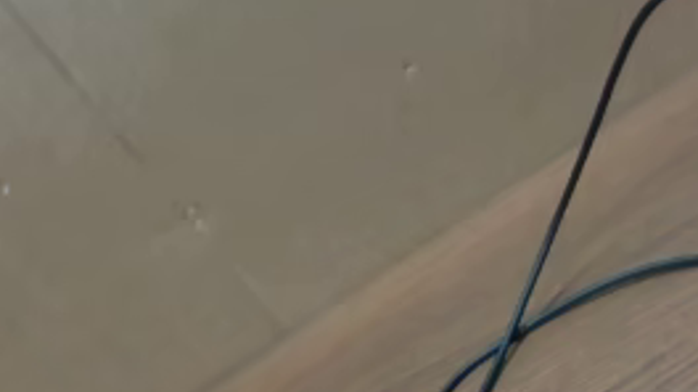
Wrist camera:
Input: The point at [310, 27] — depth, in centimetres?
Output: 60 centimetres
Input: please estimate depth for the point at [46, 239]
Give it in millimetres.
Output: 653 millimetres
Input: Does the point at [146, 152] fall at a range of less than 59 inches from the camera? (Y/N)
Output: Y
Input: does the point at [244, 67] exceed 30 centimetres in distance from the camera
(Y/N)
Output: Y
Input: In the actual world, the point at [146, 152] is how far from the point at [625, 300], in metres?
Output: 0.36 metres
